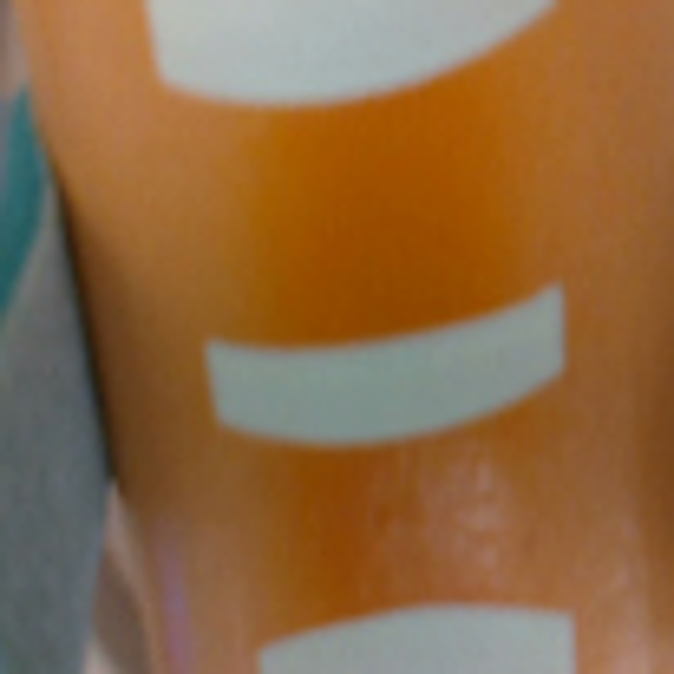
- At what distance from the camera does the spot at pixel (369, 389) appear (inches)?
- about 2.2 in
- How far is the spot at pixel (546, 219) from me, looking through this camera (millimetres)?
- about 54 mm
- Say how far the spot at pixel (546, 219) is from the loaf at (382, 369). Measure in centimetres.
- about 1.4 cm
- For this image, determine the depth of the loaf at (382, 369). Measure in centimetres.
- about 5.6 cm
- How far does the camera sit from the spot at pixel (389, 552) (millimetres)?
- about 61 mm
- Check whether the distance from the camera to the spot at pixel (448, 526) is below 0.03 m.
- nope
